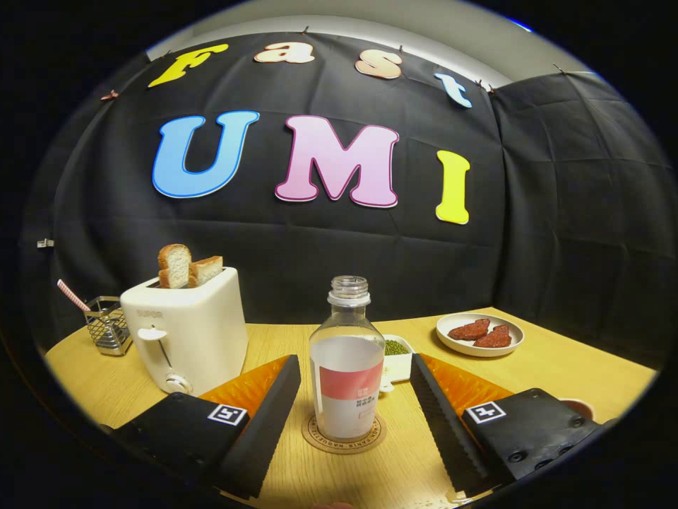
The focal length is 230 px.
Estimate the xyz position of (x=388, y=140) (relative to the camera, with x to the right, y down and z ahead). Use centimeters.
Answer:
(14.4, -40.3, 61.8)

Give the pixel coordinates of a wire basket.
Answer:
(107,324)

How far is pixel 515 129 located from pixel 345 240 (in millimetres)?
1119

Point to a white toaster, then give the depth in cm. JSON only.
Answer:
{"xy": [187, 338], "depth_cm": 18.4}

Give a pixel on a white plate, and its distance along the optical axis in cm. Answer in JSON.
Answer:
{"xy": [480, 350], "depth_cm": 31.1}

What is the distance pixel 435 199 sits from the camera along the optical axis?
683 millimetres

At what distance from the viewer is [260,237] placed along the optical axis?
0.54 m

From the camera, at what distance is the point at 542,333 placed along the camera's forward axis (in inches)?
14.30

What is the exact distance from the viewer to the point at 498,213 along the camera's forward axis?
31.83 inches

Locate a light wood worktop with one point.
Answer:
(571, 367)

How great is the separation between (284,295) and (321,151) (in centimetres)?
44.0

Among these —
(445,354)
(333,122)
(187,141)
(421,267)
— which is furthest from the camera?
(421,267)

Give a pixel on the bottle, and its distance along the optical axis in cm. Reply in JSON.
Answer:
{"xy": [347, 367], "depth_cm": 13.6}

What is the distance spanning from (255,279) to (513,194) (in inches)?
43.12

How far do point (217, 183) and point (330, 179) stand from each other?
0.955 feet

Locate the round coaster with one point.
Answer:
(344, 447)

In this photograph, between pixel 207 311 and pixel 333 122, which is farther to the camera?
pixel 333 122

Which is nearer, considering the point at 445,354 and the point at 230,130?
the point at 445,354

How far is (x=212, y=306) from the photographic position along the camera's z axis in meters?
0.23

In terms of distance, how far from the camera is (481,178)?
75.9 cm

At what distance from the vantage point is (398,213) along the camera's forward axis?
64.3cm

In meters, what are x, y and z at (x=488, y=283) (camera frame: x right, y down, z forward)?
(0.623, 0.133, 0.820)

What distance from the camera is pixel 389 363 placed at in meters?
0.31
